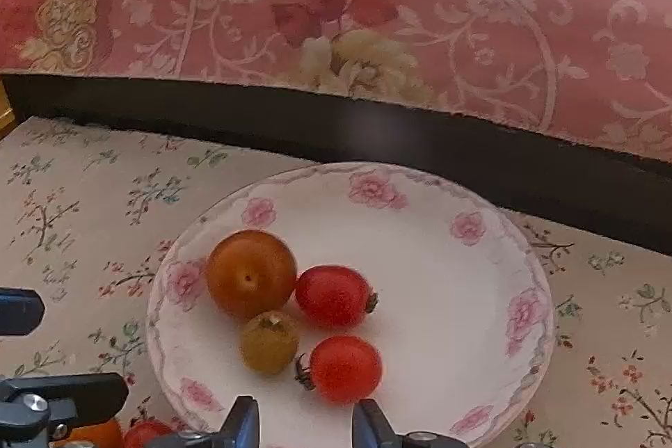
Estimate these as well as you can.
Robot gripper fingers open to 5 centimeters: is the red tomato near x=335, y=295 narrow enough to fit between them? Return a boolean. True
Which 3D move takes the red tomato near x=335, y=295 to the white floral plate near x=459, y=327, stated as camera left/right, up/down and forward/back distances? No need to be exact. 6 centimeters to the right, 2 centimeters down, 1 centimeter forward.
